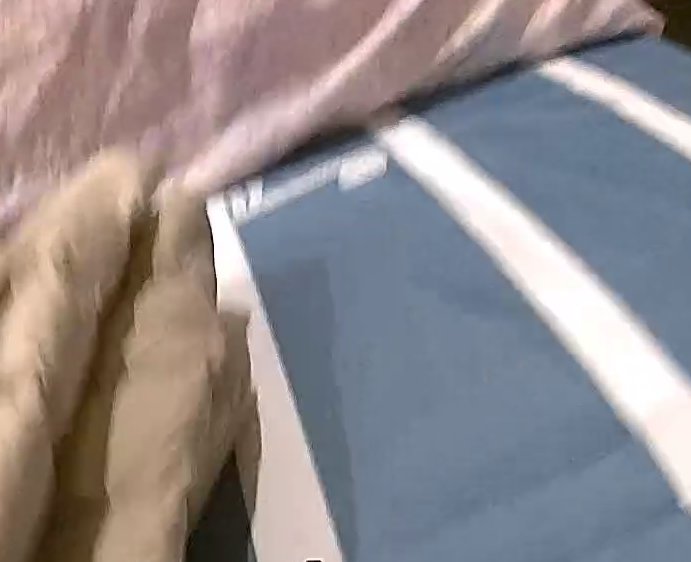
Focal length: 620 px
Are the camera and point <345, 93> separated by more than 40 inches?
=> No
how far away is point <531, 6> from point <629, 55>
=> 3.1 inches
please estimate depth for point <520, 401>
=> 8.3 inches
How far from the camera would you say point <166, 112> is?
=> 15.0 inches
